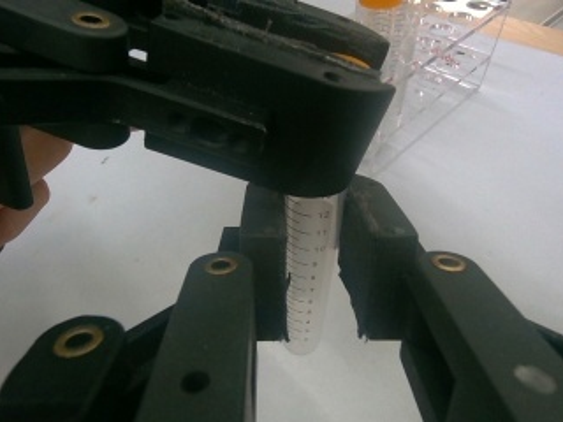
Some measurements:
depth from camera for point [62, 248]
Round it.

24 cm

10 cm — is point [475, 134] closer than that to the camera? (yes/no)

no

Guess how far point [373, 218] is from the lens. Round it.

8 cm

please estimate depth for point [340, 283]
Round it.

21 cm

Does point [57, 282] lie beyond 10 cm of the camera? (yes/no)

yes

